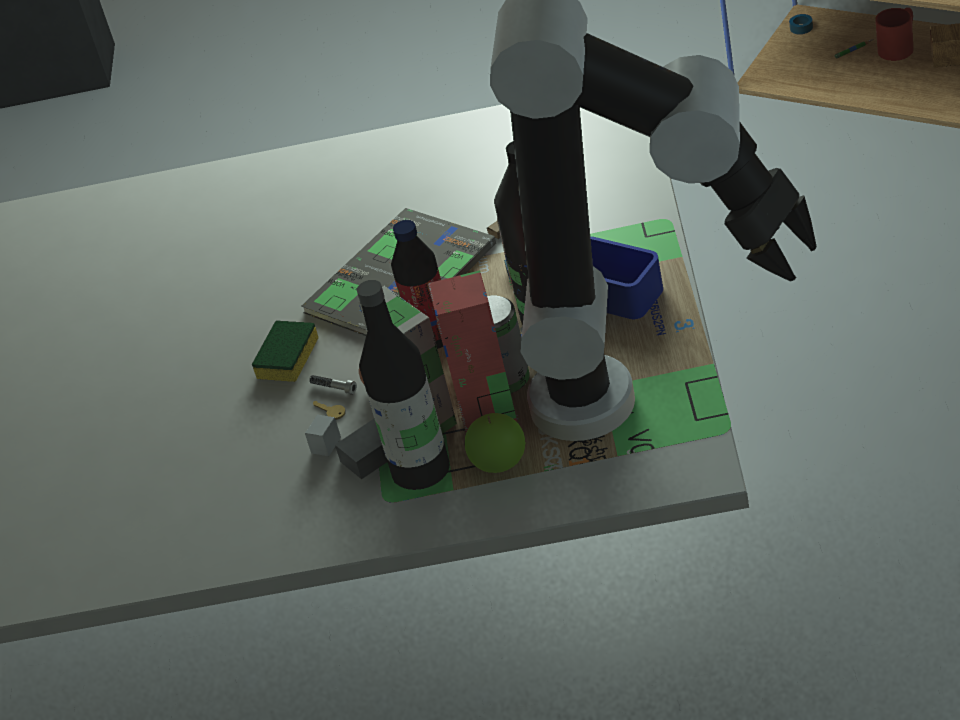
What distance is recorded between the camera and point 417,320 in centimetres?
256.6

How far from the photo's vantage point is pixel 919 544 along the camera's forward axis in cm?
323.2

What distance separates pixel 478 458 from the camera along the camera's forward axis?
256.8 cm

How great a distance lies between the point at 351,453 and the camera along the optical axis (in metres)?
2.63

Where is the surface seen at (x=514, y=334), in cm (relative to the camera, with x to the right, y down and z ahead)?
(4.4, -3.3, 265.7)

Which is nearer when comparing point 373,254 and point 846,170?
point 373,254

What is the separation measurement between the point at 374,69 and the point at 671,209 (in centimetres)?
173.7

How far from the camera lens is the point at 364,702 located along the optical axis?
3.20 meters

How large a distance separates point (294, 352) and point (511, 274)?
0.33 meters

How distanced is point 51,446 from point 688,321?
0.87m

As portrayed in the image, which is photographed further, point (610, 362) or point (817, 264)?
point (817, 264)

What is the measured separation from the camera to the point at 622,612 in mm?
3241

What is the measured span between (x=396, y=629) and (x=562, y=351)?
916 mm

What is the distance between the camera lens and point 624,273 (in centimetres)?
283.8

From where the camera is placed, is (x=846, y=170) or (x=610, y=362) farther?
(x=846, y=170)

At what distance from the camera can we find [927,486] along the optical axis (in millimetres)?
3321

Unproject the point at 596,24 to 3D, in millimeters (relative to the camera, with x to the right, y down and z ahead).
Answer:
(254, -731, 4518)
